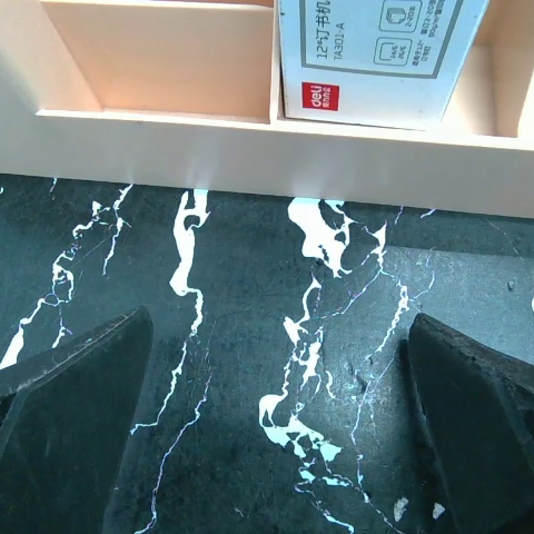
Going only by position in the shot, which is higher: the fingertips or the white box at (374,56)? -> the white box at (374,56)
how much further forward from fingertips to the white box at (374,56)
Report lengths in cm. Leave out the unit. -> 5.0
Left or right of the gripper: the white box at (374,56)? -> right
